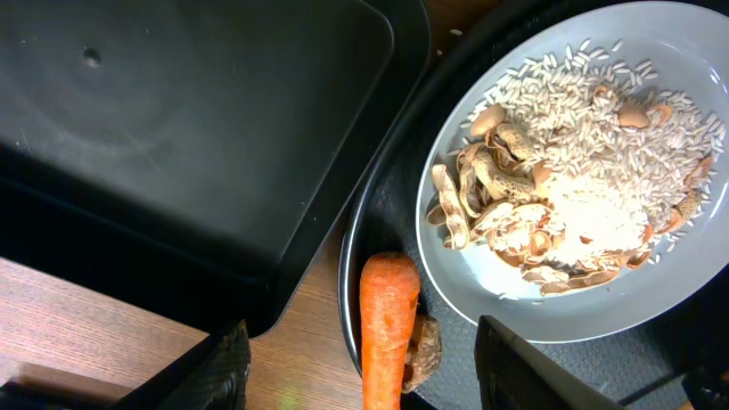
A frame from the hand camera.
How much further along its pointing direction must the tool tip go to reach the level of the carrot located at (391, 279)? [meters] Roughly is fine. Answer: Something like 0.09 m.
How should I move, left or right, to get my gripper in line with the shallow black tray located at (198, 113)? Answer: I'd say left.
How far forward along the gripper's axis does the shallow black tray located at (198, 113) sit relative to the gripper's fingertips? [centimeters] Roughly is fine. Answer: Something like 12 cm.
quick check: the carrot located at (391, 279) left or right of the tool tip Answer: The answer is right.
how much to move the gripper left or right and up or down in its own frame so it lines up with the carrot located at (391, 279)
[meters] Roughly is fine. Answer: Go 0.01 m to the right and 0.05 m down.
